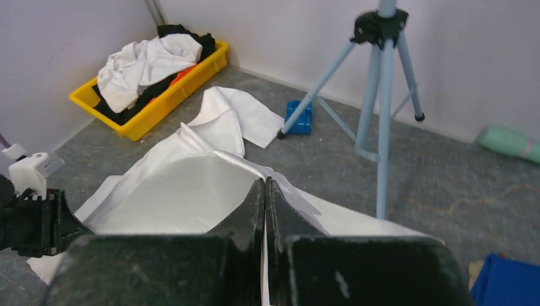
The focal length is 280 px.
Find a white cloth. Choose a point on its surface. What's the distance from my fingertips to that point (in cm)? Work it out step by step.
Where the fingertips would meet: pixel (265, 185), depth ≈ 15.0 cm
White cloth: pixel (149, 60), depth ≈ 75.0 cm
Ahead = object depth - fingertip depth = 75.0 - 15.0 = 60.0 cm
Right of the fingertips ≈ -32.5 cm
Down from the fingertips ≈ -27.3 cm
Straight-line distance = √(ahead² + right² + down²) = √(60.0² + (-32.5)² + (-27.3)²) = 73.5 cm
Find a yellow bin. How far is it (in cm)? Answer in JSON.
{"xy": [83, 97], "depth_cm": 72.1}
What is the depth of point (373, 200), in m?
0.496
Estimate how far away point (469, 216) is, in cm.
45.7
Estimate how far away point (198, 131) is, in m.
0.626
